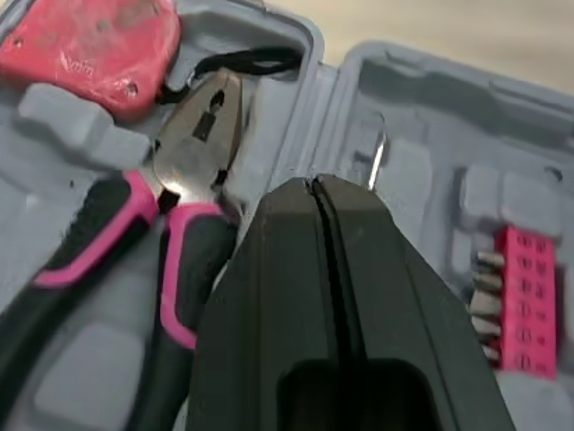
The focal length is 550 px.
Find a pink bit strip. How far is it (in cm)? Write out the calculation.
Position in the image: (142, 204)
Edge pixels: (62, 287), (148, 187)
Apparent size = √((148 - 62)² + (287 - 187)²) = 132 px
True size ≈ 3.8 cm
Depth = focal length · true size / apparent size = 550 · 3.8 / 132 = 15.8 cm
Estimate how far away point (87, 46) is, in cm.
19.9
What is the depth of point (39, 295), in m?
0.153
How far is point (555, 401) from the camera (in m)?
0.150
